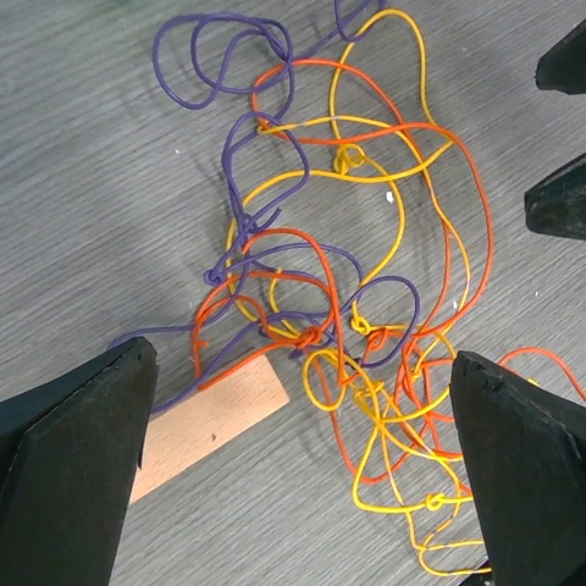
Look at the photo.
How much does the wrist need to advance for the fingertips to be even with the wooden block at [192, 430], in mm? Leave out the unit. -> 11
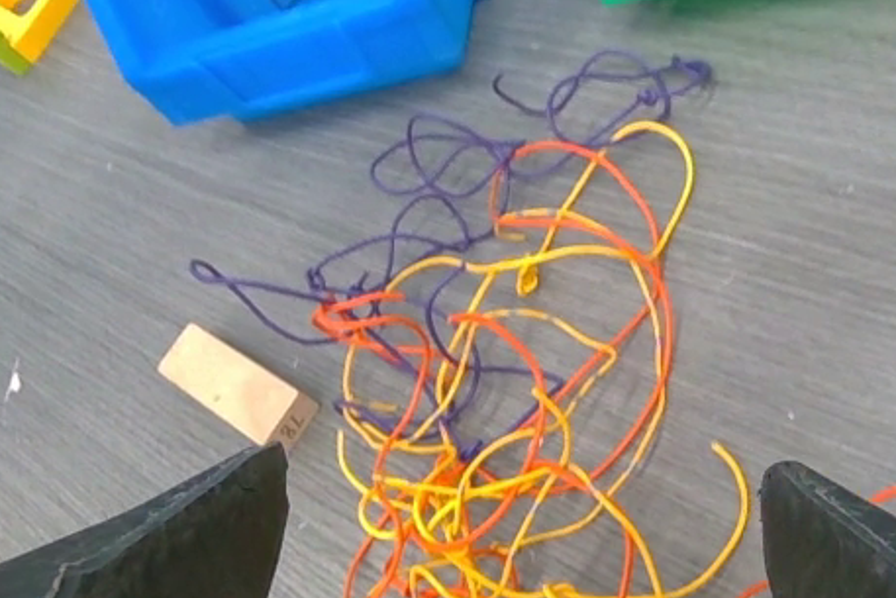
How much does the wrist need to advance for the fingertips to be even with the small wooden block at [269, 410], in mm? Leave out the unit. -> 108
